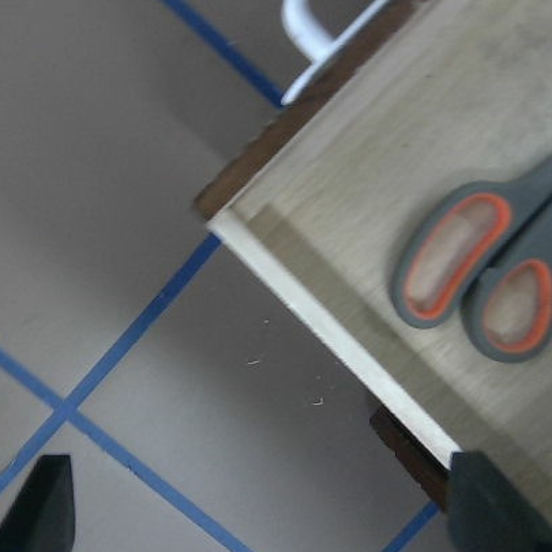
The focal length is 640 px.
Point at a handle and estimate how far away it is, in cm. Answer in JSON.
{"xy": [481, 213], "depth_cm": 31.4}
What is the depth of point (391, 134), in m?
0.31
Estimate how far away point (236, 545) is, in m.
0.41
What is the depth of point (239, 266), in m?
0.39
